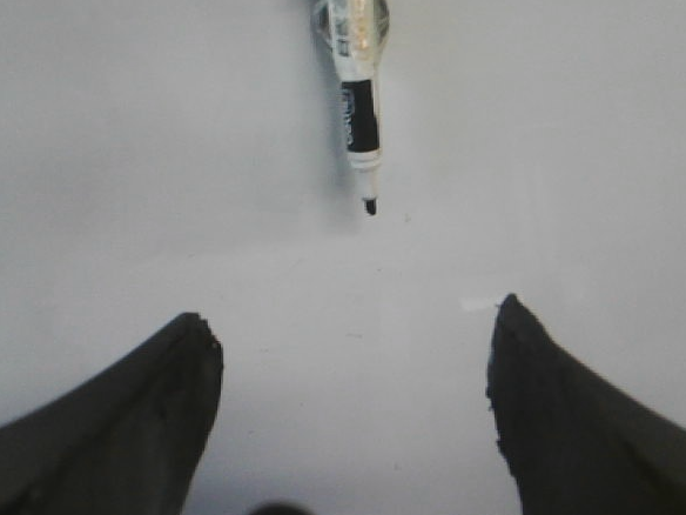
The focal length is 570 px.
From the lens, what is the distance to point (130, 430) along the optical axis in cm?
8.3

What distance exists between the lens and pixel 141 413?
86mm

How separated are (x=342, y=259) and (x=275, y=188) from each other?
50 mm

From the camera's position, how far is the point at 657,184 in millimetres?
280

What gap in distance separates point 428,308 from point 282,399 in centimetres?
9.6

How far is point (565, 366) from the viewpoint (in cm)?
9.2

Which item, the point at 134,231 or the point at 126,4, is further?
the point at 134,231

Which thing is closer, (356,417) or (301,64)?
(301,64)

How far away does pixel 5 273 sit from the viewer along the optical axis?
28.1 centimetres

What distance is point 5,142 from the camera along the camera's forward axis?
25.3cm

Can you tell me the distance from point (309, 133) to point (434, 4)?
77 mm

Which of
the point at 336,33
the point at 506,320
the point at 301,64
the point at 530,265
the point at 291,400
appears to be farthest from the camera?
the point at 291,400

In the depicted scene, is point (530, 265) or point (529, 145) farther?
point (530, 265)

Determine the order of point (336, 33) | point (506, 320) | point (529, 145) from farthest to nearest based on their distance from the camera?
point (529, 145)
point (336, 33)
point (506, 320)

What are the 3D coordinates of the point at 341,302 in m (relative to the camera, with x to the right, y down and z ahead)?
(-0.001, 0.023, 0.301)

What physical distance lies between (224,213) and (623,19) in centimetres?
19.7

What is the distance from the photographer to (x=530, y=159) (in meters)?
0.270

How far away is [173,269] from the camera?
28.6 cm

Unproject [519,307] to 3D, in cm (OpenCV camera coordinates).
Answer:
(3.5, 1.0, 11.3)

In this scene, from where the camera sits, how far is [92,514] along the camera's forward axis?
0.244 feet

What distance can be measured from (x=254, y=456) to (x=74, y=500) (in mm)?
289

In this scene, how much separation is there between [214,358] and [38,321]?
0.216 m

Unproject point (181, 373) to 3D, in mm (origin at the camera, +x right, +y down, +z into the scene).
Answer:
(-28, 20, 101)
